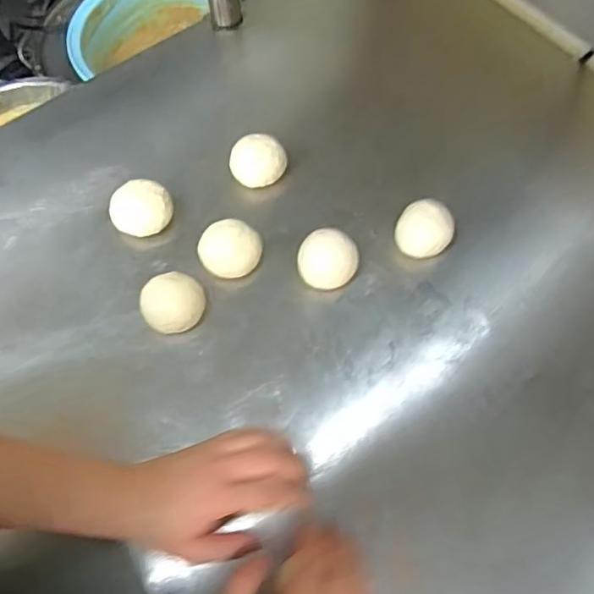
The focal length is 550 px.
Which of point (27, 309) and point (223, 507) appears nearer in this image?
point (223, 507)

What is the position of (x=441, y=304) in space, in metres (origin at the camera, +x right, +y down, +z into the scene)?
(0.139, 0.007, 0.532)

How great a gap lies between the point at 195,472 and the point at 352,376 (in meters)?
0.16

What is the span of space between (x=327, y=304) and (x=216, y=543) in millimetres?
228

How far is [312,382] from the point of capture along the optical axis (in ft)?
1.62

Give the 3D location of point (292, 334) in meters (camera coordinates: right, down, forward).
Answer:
(-0.004, 0.035, 0.509)

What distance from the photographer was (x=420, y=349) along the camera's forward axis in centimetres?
51.0

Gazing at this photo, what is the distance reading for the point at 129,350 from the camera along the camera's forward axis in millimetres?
500

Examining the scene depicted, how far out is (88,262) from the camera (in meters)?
0.58

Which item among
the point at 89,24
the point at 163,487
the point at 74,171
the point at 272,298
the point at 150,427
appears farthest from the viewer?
the point at 89,24

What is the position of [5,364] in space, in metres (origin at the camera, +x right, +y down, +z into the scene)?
(-0.267, 0.062, 0.504)

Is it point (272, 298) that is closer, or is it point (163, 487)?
point (163, 487)

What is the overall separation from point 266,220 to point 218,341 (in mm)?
145

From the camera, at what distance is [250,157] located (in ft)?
1.84

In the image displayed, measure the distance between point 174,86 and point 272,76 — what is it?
128 millimetres

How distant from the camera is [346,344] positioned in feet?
1.66

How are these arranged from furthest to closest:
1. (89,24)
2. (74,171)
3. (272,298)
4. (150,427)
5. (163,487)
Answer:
(89,24) > (74,171) > (272,298) > (150,427) > (163,487)

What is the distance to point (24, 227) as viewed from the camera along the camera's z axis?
60.2 cm

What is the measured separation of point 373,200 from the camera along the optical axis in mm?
576

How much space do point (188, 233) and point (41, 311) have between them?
0.533 feet

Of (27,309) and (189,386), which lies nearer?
(189,386)

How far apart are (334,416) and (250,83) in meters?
0.43

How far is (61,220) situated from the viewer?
0.61m
